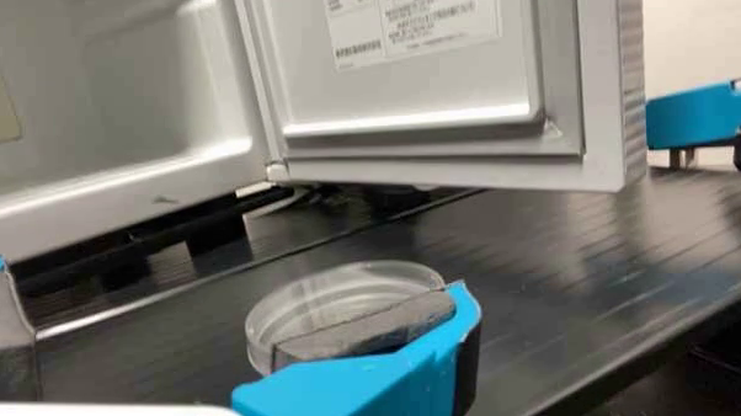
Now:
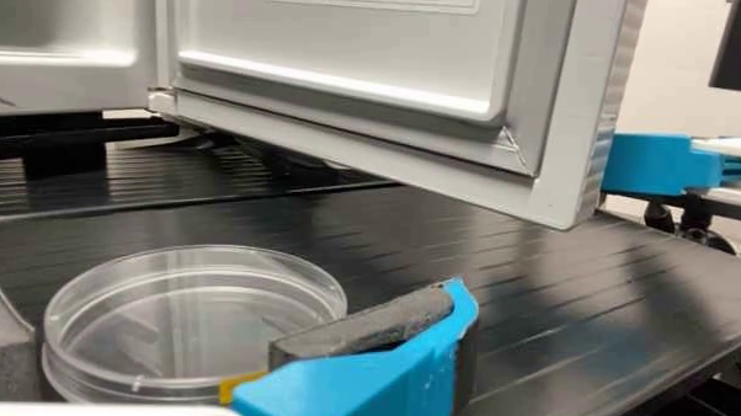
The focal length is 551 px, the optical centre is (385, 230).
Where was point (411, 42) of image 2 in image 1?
[456, 73]
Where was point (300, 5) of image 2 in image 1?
[366, 67]
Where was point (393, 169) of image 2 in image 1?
[465, 177]
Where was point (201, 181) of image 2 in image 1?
[319, 227]
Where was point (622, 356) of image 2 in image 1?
[692, 285]
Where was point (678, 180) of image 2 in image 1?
[730, 122]
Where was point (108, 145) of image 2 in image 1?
[245, 216]
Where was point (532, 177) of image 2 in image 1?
[580, 155]
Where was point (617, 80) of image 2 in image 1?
[629, 57]
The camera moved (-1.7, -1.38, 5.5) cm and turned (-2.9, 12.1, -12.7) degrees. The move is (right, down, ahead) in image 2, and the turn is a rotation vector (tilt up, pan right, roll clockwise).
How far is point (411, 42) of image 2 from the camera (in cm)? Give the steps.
Same point in image 1: (456, 73)
Lens distortion: small
With the camera's turn undone = (456, 73) rotated by (2.9, -12.1, 12.7) degrees = (376, 51)
Disparity in x = 376 - 411 = -35 px
Pixels from centre = 376 - 385 = -9 px
Depth = (focal length × move right - pixels from centre × move ahead) / disparity = (551 × (-1.7) - (-9) × 5.5) / (-35) = (-936.7 - (-49.5)) / (-35) = -887.2 / (-35) = 25.3 cm
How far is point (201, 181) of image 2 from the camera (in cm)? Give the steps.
Same point in image 1: (319, 227)
Lens distortion: small
With the camera's turn undone = (319, 227) rotated by (2.9, -12.1, 12.7) degrees = (202, 170)
Disparity in y = 170 - 181 = -11 px
Pixels from centre = 170 - 230 = -60 px
Depth = (focal length × move down - pixels from centre × move ahead) / disparity = (551 × (-1.38) - (-60) × 5.5) / (-11) = (-760.38 - (-330)) / (-11) = -430.38 / (-11) = 39.1 cm
